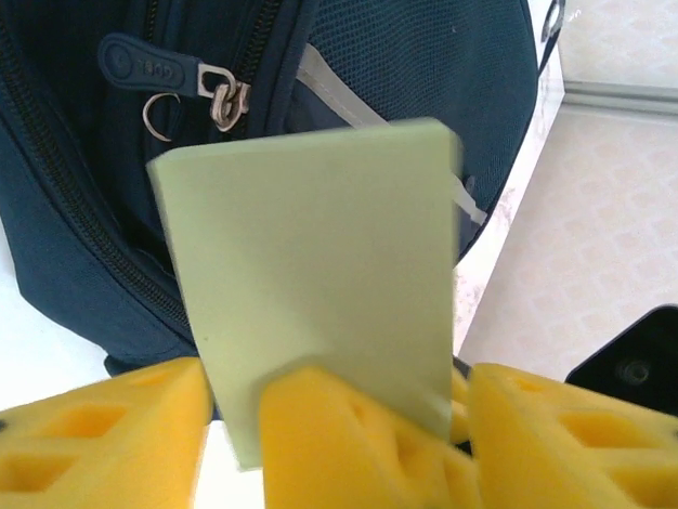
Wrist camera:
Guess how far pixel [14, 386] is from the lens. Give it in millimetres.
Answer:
169
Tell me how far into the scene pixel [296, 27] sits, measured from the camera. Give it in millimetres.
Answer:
106
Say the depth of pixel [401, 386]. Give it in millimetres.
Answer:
89
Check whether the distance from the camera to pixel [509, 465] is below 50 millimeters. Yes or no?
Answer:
no
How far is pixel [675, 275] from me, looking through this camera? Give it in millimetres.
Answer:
579
